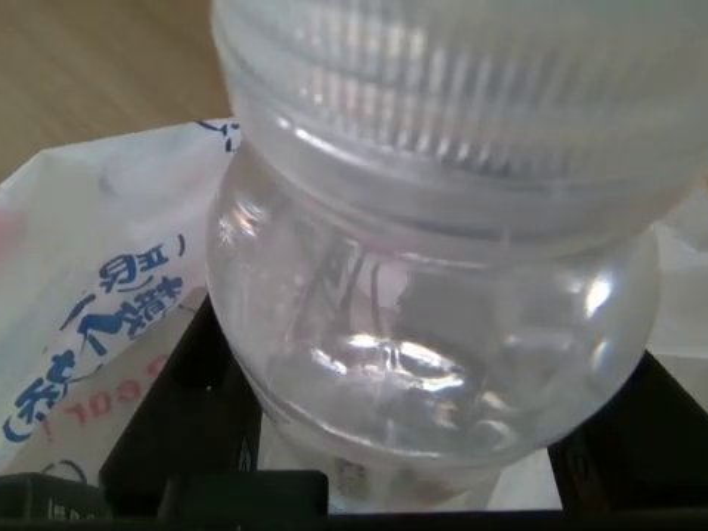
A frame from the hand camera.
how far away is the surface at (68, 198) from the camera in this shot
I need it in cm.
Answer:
15.2cm
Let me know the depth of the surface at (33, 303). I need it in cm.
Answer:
16.9cm
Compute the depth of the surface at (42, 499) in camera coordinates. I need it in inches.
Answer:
5.5in
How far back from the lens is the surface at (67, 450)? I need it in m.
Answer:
0.218m
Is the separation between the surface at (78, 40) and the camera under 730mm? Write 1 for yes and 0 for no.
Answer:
1
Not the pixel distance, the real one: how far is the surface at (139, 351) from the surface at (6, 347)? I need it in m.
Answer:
0.072m
